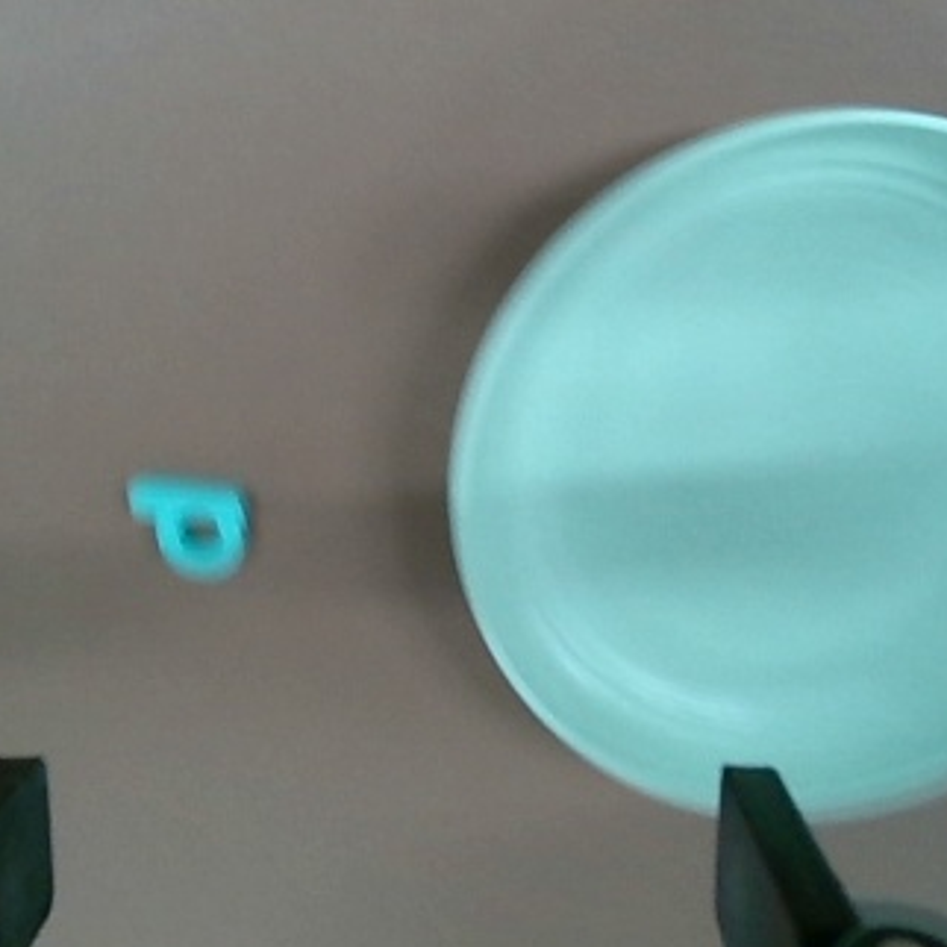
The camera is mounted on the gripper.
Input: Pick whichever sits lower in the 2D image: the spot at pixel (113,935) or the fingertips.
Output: the spot at pixel (113,935)
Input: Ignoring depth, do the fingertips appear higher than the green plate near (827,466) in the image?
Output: no
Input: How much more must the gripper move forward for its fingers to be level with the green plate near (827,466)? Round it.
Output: 16 cm
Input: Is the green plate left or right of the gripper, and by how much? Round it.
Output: 11 cm to the right
